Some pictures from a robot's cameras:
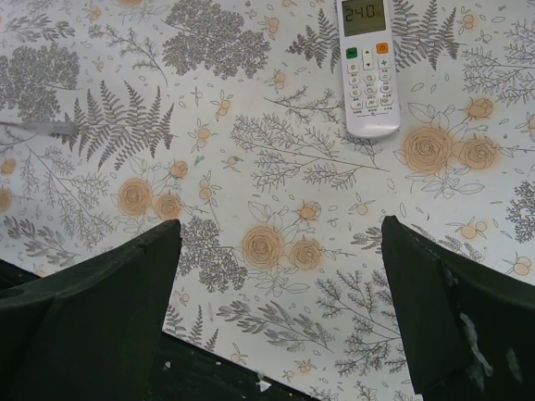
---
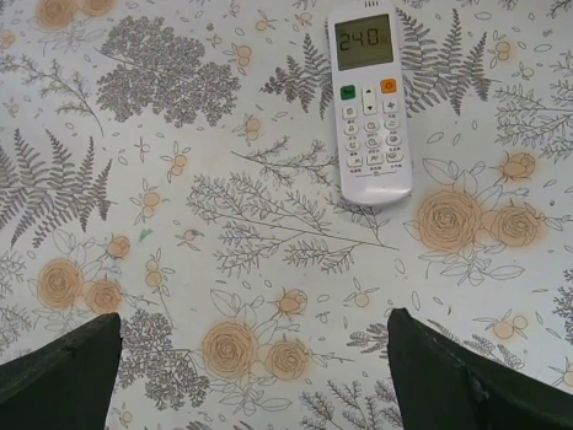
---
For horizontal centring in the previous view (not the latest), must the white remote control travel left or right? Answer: left
